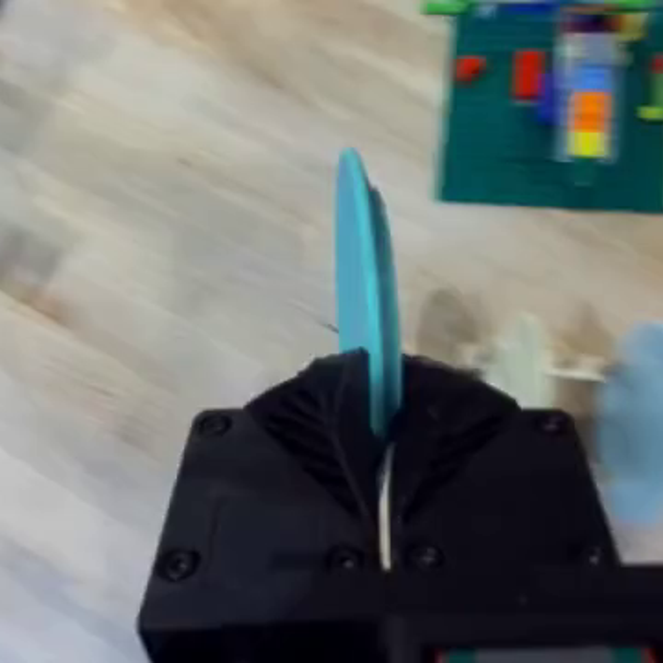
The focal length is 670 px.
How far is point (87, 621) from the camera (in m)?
0.442
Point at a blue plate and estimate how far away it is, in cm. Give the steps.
Location: (652, 393)
Edges: (644, 524), (654, 324)
Apparent size = √((654 - 644)² + (524 - 324)²) = 200 px
Real size ≈ 10.8 cm
Distance = focal length × real size / apparent size = 670 × 10.8 / 200 = 36.2 cm
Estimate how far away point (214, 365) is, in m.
0.466
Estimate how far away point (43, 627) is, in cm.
44.3
